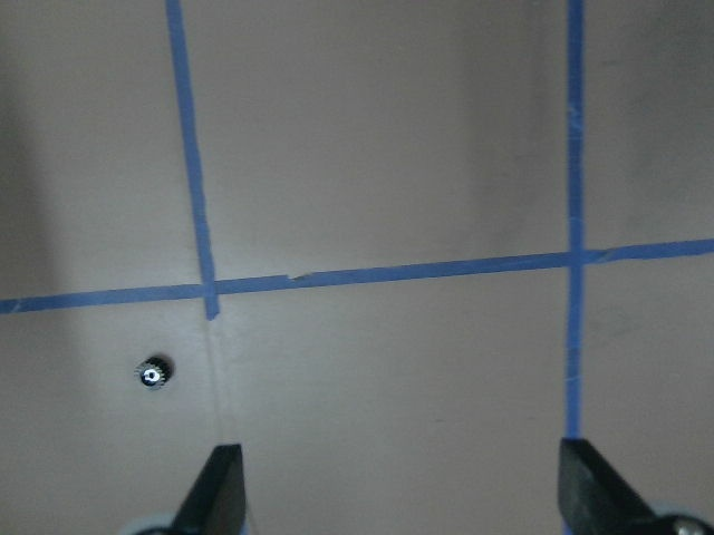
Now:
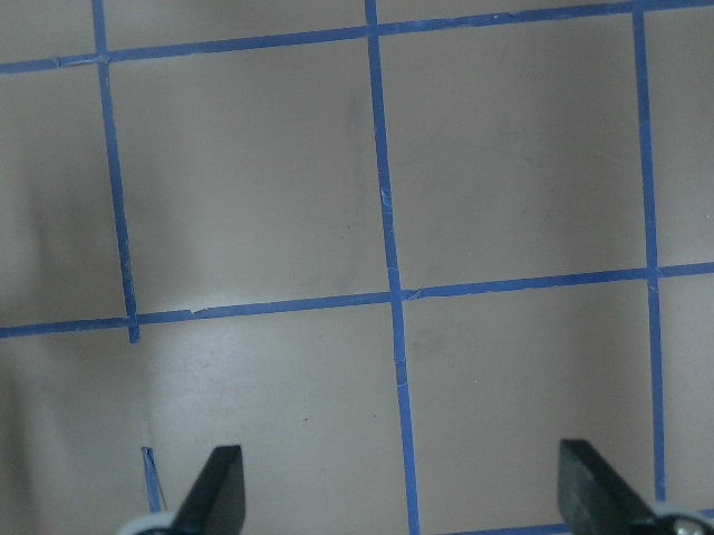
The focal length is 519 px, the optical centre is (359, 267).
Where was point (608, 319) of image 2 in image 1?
out of view
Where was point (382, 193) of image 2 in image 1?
[570, 108]
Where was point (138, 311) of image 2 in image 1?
[217, 277]
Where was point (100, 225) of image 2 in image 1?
[162, 156]
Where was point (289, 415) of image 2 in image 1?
[419, 414]
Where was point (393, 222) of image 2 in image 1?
[581, 152]
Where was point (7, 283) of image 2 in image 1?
[35, 237]
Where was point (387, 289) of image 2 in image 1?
[565, 248]
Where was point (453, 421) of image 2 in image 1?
[639, 425]
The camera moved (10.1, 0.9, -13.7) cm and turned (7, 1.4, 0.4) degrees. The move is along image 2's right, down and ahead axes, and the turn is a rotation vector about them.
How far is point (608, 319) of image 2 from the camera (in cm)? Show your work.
Same point in image 1: out of view, so can't triangulate
Depth ≈ 48.4 cm
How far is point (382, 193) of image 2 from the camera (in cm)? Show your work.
Same point in image 1: (570, 108)
Lens distortion: small
With the camera's turn undone = (570, 108) rotated by (-7, -1.4, -0.4) degrees = (549, 175)
Disparity in x = 549 - 382 = 167 px
Pixels from centre = 549 - 359 = 190 px
Depth = (focal length × move right - pixels from centre × move ahead) / disparity = (519 × 10.1 - 190 × (-13.7)) / 167 = (5241.9 - (-2603)) / 167 = 7844.9 / 167 = 47.0 cm
